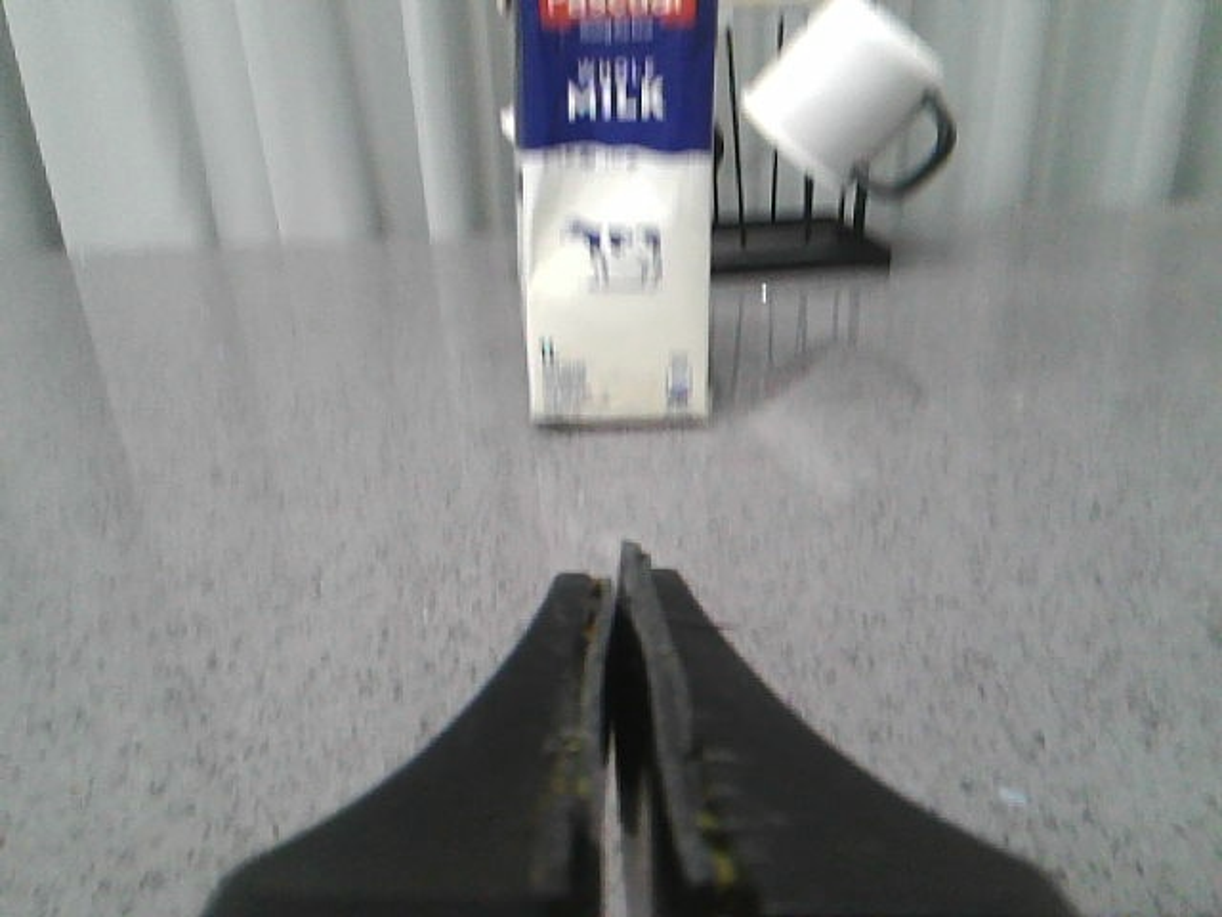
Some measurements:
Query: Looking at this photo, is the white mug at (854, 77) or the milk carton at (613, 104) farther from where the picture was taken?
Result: The white mug.
